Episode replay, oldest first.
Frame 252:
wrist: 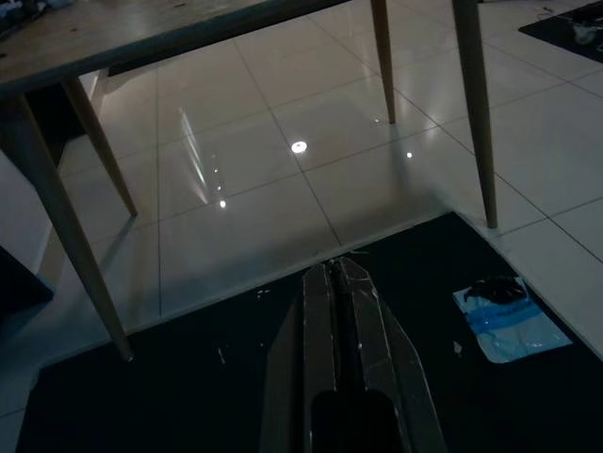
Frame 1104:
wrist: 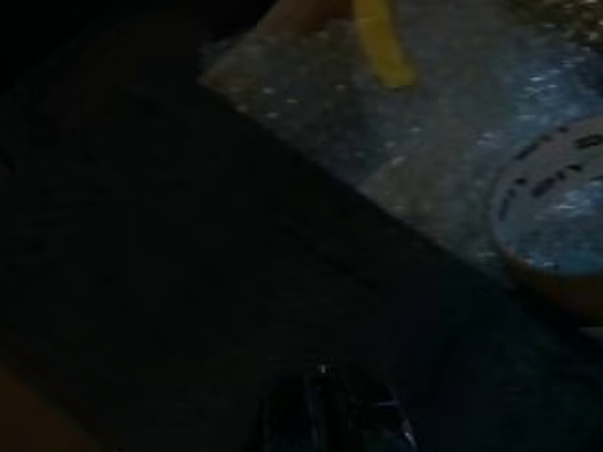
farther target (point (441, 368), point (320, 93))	point (320, 93)
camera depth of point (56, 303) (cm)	27.4
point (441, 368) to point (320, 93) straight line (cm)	14.0
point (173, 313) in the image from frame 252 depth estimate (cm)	107.0
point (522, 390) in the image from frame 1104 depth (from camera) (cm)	25.4
